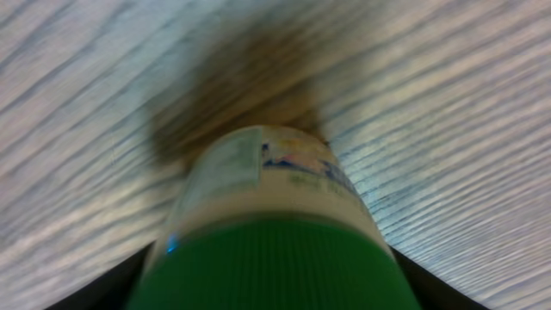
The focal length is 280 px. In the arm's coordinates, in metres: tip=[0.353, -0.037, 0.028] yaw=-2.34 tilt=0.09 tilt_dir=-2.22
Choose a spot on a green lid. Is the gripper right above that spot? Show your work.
Green lid: at (267, 263)
Going straight down, the gripper lands at: (266, 199)
Error right in the picture ≈ -0.004 m
Error up in the picture ≈ 0.028 m, after correcting for the viewing angle (in raw pixels, the point is below the landing spot)
Picture right, in the arm's axes = (cos(yaw), sin(yaw)) = (cos(-2.34), sin(-2.34)) = (-0.696, -0.718)
Picture up, in the arm's axes = (-sin(yaw), cos(yaw)) = (0.718, -0.696)
Move = error right × picture right + error up × picture up = -0.004 × (-0.696, -0.718) + 0.028 × (0.718, -0.696) = (0.023, -0.017) m
New position = tip + move = (0.353, -0.037) + (0.023, -0.017) = (0.376, -0.054) m
Distance to move = √(0.023² + (-0.017)²) = 0.029 m
Lined up (within 0.02 m)? 0.029 ≥ 0.02, so no
